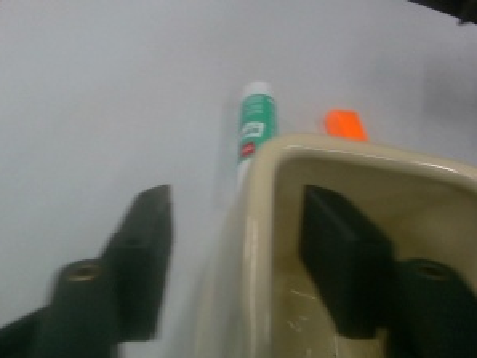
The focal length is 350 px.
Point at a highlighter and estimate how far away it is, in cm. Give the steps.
Position in the image: (346, 125)
Endpoints: (324, 120), (363, 127)
Size in pixels = √((363 - 324)² + (127 - 120)²) = 40 px
True size ≈ 2.8 cm
Depth = focal length · true size / size in pixels = 350 · 2.8 / 40 = 24.5 cm
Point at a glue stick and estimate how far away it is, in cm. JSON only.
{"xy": [255, 127], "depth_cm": 22.0}
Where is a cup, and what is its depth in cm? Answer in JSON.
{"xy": [439, 216], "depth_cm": 9.4}
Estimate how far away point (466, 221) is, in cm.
9.0
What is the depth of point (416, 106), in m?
0.298
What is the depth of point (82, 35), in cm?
28.3
